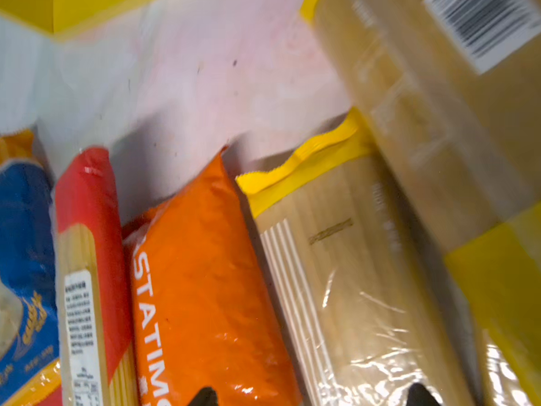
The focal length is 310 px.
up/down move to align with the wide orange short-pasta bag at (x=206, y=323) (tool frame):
Down 1.6 inches.
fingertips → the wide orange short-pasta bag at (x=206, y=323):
4.0 inches.
